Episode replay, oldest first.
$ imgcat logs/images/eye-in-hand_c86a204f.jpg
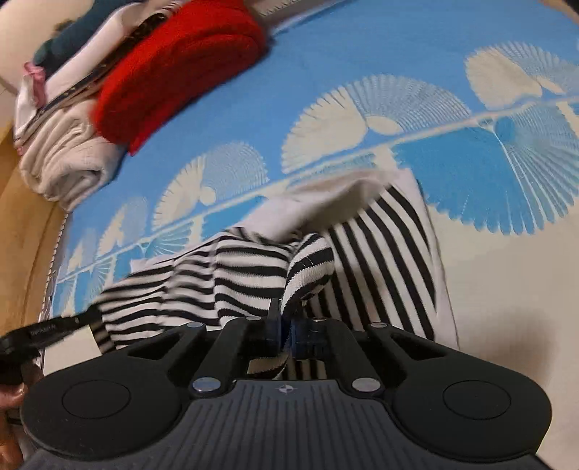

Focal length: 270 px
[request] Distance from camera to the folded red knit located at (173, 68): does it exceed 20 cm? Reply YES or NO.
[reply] YES
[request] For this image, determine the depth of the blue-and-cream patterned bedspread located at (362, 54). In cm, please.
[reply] 40.3 cm
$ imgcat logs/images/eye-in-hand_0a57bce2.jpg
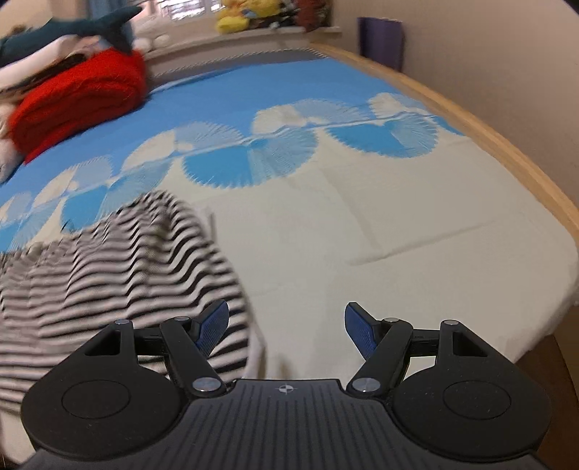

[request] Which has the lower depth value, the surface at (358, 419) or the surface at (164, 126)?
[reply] the surface at (358, 419)
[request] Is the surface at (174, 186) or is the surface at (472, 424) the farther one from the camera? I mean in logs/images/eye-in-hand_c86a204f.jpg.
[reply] the surface at (174, 186)
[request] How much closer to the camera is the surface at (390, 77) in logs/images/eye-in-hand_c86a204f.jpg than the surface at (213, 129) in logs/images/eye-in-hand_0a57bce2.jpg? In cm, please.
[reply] 21.9 cm
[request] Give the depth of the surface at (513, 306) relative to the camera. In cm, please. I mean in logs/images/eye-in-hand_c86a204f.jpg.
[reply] 16.6 cm
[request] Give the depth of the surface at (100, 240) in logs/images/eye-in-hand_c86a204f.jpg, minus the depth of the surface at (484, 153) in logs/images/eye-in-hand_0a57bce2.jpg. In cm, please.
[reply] 19.9 cm
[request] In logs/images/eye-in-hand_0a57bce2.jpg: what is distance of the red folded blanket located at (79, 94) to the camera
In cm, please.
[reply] 59.8 cm
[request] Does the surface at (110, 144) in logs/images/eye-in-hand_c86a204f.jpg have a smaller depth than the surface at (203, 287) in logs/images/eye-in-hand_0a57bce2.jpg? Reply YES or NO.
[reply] NO
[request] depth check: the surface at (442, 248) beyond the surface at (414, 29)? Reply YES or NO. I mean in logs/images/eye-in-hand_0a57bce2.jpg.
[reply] NO
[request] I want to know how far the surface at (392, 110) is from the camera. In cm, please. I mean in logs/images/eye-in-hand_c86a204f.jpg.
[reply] 31.8 cm
